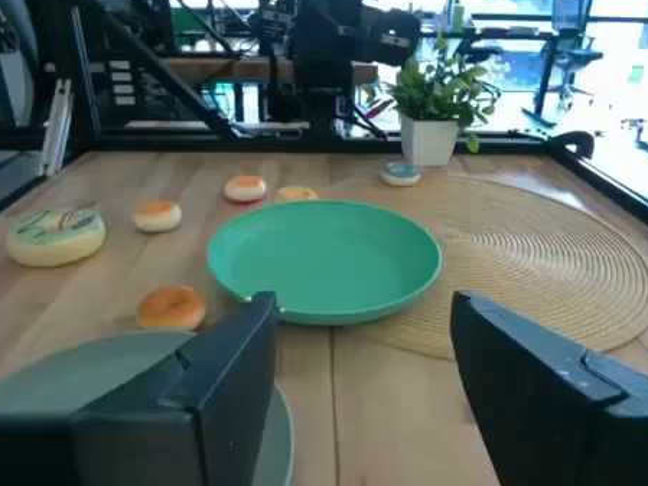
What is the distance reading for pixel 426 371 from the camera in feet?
1.032

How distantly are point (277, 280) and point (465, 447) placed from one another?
0.198 meters

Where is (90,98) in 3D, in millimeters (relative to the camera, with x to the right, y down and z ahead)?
(-348, -215, 701)

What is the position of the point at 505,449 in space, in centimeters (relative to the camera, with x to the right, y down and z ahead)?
(3.2, 3.7, 8.3)

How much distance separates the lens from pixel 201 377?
66 millimetres

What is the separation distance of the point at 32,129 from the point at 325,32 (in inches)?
20.74

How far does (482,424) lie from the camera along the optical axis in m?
0.091

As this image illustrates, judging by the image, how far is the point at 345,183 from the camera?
2.028ft

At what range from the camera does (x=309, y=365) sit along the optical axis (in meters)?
0.319

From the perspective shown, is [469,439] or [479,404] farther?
[469,439]

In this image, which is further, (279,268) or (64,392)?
(279,268)

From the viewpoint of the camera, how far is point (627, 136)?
4038 millimetres

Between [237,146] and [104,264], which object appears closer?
[104,264]

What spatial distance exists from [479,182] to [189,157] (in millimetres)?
418

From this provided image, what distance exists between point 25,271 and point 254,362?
419 mm

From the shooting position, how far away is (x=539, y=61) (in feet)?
14.337

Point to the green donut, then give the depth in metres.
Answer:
[57,235], 0.422 metres

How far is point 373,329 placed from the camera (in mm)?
350
